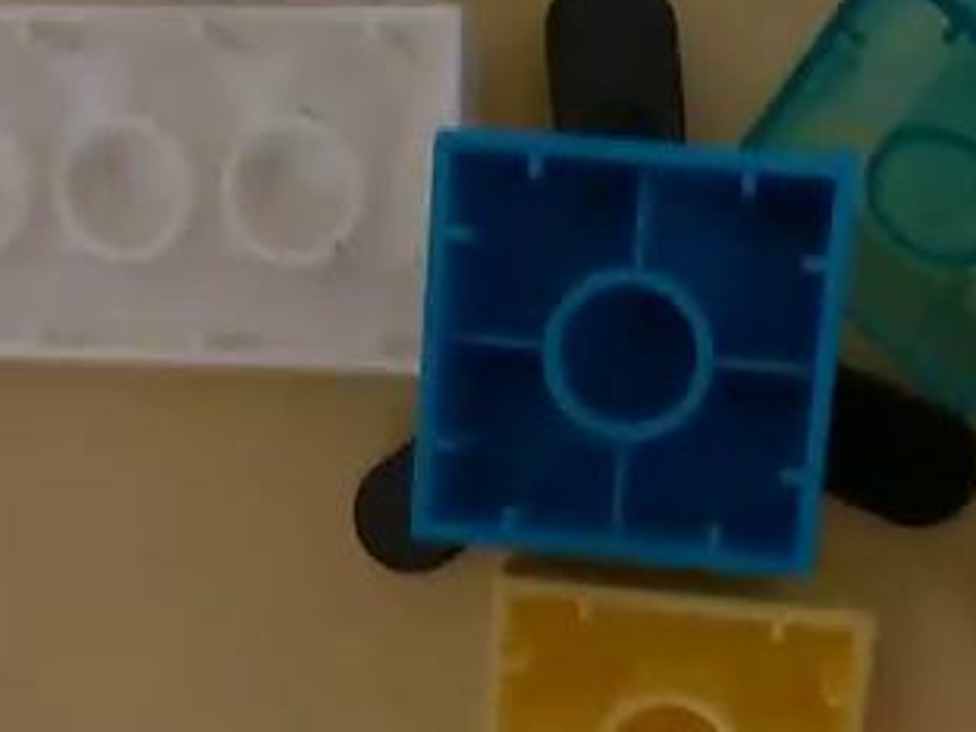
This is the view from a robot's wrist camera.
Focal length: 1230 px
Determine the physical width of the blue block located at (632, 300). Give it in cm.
It's about 3 cm across.

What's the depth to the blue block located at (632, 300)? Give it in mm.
Close to 97 mm.

